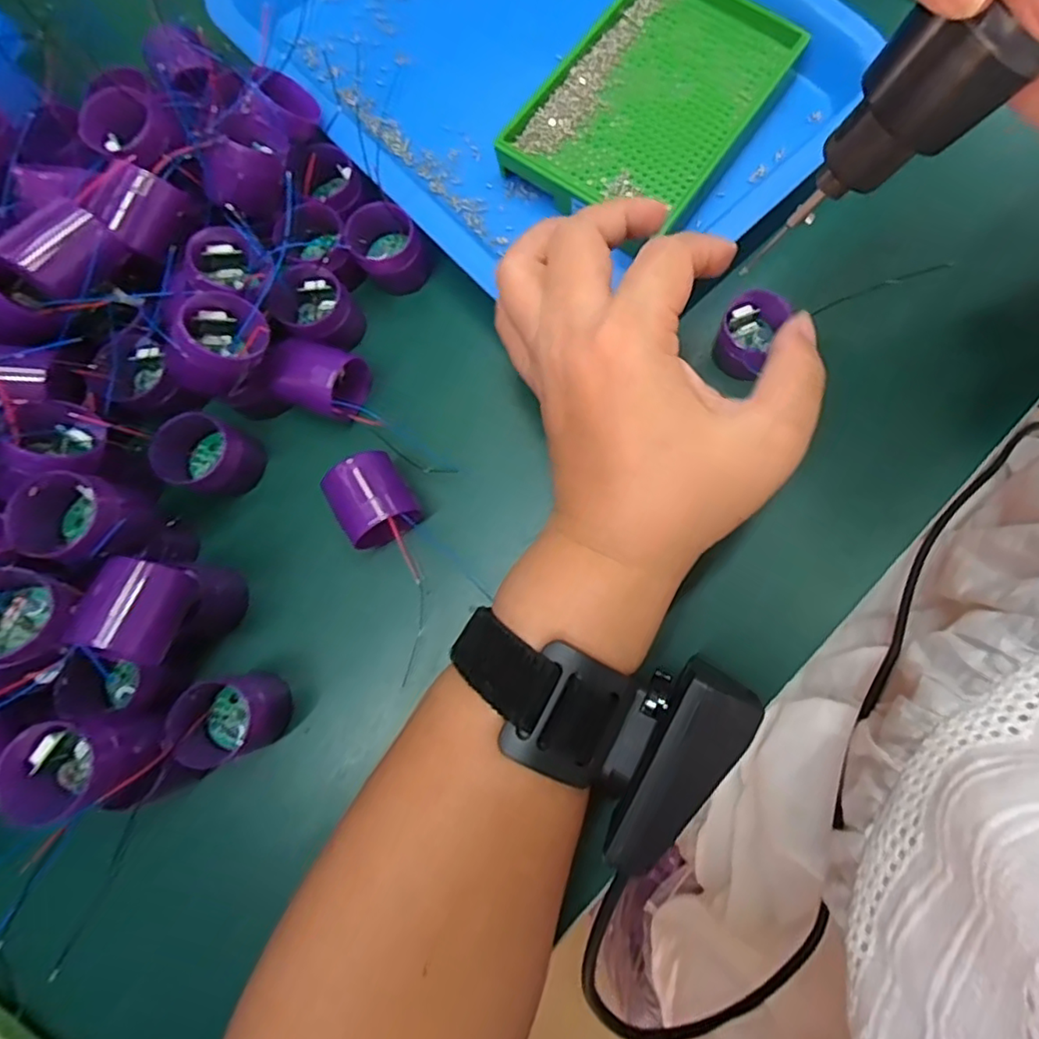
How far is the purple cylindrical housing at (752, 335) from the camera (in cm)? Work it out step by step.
Opposite edges: (772, 292), (726, 376)
Physical size: about 4.2 cm
Apparent size = sqrt((772 - 726)^2 + (376 - 292)^2) = 96 px
Focal length: about 620 px
Distance = focal length * physical size / apparent size = 620 * 4.2 / 96 = 27.1 cm
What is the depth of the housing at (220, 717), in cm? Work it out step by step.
Opposite edges: (163, 746), (289, 689)
Physical size: about 5.3 cm
Apparent size = sqrt((289 - 163)^2 + (746 - 689)^2) = 138 px
Distance = focal length * physical size / apparent size = 620 * 5.3 / 138 = 23.8 cm
